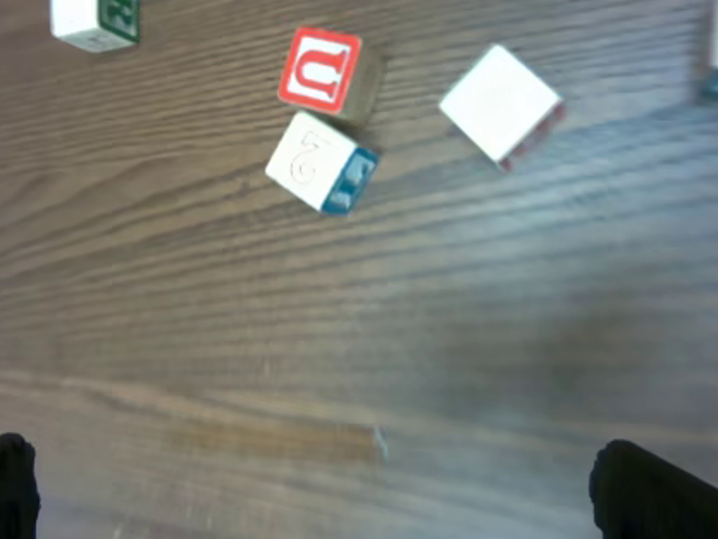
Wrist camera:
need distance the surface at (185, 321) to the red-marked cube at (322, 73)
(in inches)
5.7 inches.

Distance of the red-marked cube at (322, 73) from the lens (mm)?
216 millimetres.

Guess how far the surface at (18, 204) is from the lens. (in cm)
32.6 centimetres.

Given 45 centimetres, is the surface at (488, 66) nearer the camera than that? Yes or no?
Yes.

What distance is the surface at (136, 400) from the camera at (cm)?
29.6 centimetres.

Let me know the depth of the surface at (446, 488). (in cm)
23.6 centimetres.

